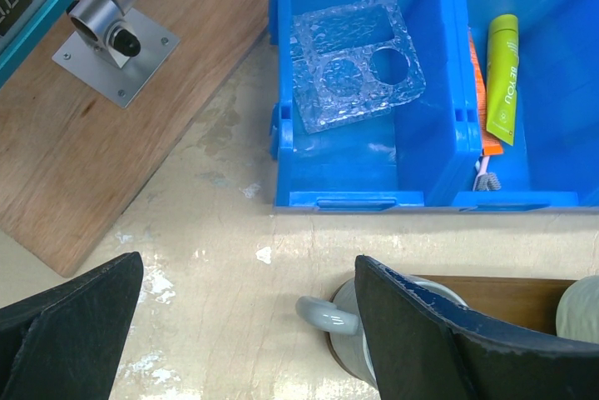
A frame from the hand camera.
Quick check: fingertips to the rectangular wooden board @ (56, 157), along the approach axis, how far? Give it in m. 0.199 m more.
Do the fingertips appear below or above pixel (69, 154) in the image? In the image, the fingertips are below pixel (69, 154).
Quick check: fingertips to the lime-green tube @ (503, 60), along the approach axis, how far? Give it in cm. About 29.0 cm.
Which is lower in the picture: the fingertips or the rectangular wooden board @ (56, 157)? The fingertips are lower in the picture.
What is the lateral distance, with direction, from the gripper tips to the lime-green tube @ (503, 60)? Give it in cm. Close to 26.6 cm right.
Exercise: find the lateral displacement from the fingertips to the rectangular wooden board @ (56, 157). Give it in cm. It's 20.9 cm left.
